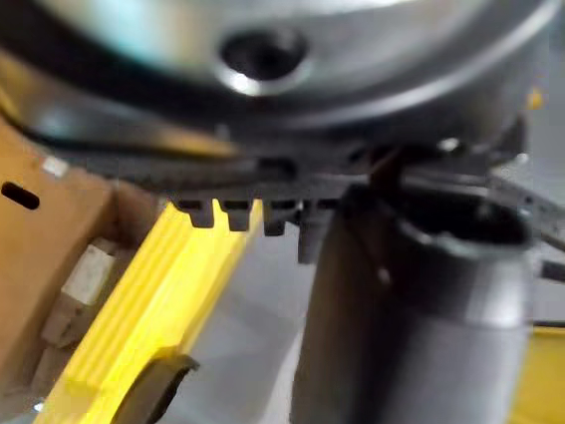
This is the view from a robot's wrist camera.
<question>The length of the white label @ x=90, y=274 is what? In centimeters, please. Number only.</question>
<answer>9.3</answer>
